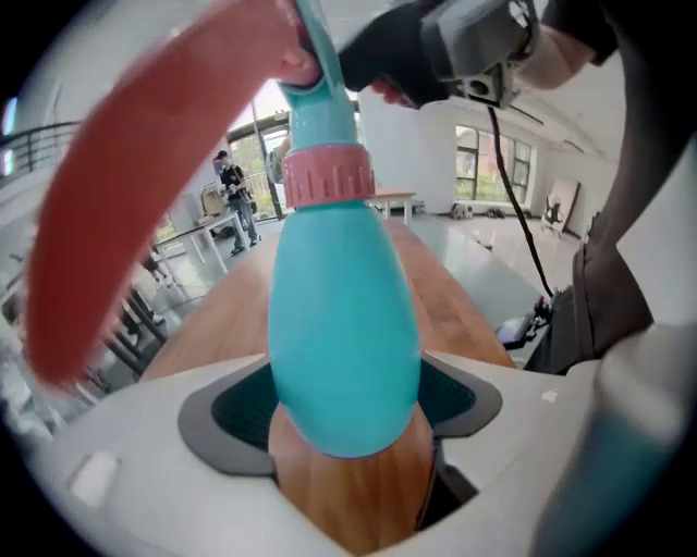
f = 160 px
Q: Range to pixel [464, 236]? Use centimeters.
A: About 255.9 centimeters
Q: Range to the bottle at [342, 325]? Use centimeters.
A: About 7.0 centimeters
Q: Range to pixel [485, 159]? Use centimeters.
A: About 319.5 centimeters
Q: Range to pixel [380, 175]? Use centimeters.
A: About 348.8 centimeters
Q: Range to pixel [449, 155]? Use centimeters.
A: About 310.5 centimeters
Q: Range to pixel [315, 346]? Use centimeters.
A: About 7.1 centimeters
